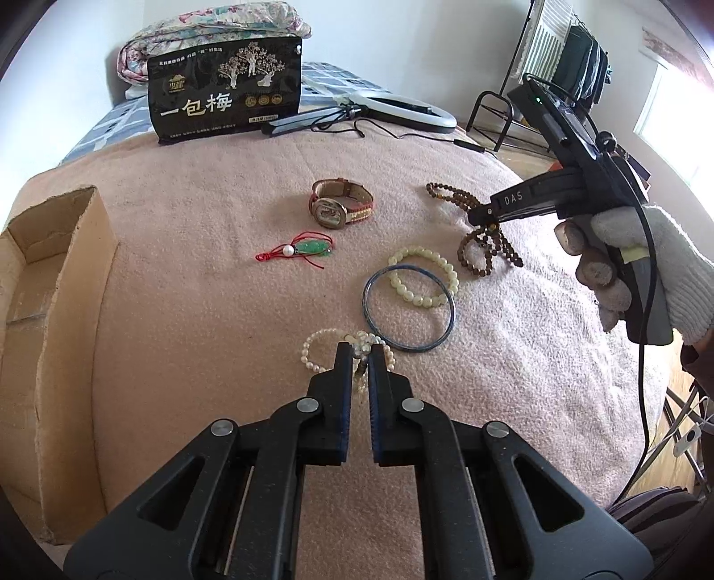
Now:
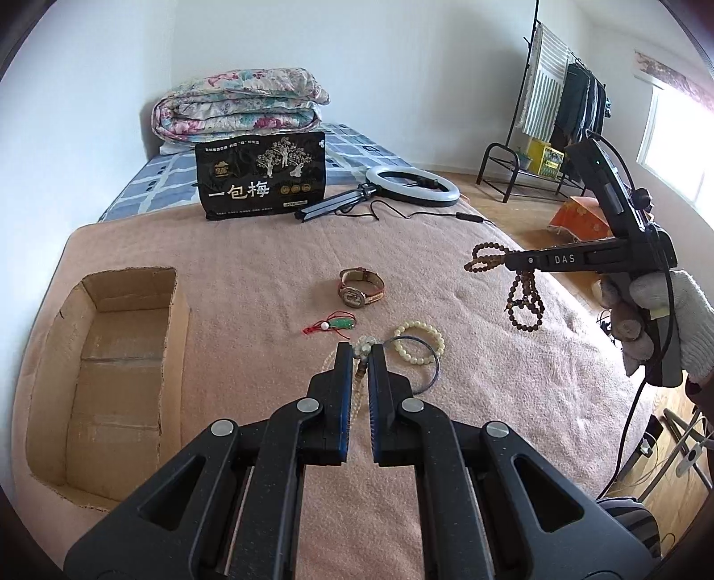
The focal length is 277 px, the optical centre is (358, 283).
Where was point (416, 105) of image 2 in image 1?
[406, 47]
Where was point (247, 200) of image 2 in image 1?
[205, 117]
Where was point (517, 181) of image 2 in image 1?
[509, 132]
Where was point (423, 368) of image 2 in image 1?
[432, 313]
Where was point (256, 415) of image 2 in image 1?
[182, 388]
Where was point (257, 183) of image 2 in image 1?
[217, 95]
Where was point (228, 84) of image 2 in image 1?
[201, 19]
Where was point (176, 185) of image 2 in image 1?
[137, 121]
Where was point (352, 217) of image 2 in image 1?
[332, 133]
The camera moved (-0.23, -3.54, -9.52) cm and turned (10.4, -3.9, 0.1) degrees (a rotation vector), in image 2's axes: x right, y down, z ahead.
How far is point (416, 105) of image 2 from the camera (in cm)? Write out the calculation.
Same point in image 1: (406, 47)
Lens distortion: too large to triangulate
Depth ~ 156.0 cm
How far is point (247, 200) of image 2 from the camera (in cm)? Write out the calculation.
Same point in image 1: (205, 117)
Lens distortion: too large to triangulate
Depth ~ 45.8 cm
